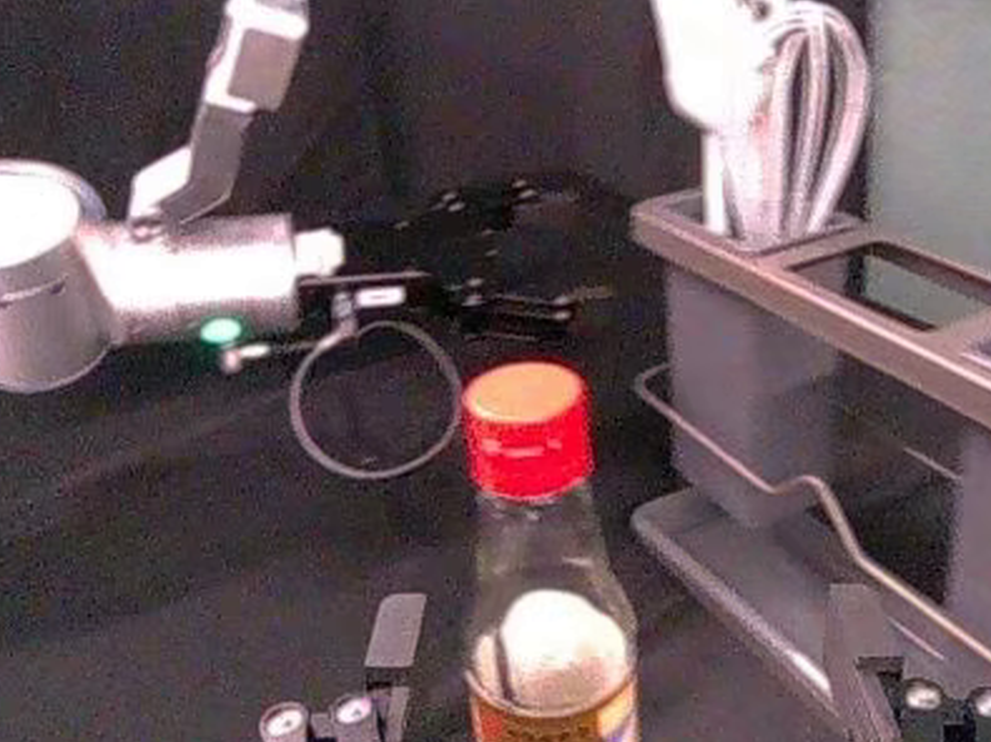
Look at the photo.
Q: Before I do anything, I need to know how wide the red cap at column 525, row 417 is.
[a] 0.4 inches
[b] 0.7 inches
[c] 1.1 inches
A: c
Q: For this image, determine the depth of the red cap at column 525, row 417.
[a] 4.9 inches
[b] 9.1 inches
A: b
